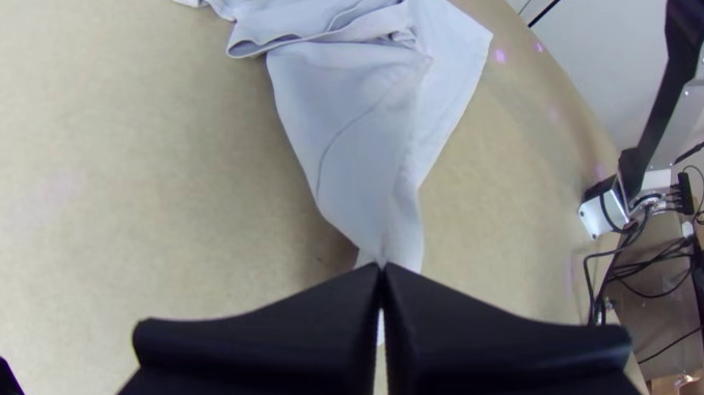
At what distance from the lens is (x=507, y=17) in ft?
2.02

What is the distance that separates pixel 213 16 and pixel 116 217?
0.706ft

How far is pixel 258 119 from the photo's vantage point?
0.926ft

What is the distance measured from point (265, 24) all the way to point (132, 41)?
125mm

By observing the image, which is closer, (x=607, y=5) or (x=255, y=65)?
(x=255, y=65)

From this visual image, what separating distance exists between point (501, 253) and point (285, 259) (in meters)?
0.22

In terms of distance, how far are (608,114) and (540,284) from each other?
1708 mm

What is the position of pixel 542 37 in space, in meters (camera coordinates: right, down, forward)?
(0.902, -0.761, 1.417)

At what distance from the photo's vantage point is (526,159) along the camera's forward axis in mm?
427

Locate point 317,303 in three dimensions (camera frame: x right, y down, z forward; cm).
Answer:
(-0.7, 2.1, 6.9)

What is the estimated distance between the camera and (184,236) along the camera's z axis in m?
0.22

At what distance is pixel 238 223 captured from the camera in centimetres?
24.4

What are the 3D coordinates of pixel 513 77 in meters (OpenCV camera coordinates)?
(0.253, -0.189, 0.503)

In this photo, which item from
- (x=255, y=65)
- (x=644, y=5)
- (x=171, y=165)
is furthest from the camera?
(x=644, y=5)

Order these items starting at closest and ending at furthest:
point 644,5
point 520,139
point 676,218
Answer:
point 520,139 → point 676,218 → point 644,5

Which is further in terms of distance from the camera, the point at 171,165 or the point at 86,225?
the point at 171,165

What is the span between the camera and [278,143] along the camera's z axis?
0.927ft

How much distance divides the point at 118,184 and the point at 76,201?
0.119ft

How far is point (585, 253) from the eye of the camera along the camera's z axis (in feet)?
1.36

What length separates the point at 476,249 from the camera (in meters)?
0.33

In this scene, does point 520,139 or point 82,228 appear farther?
point 520,139

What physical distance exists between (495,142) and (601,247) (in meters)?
0.25

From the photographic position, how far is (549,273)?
0.36m
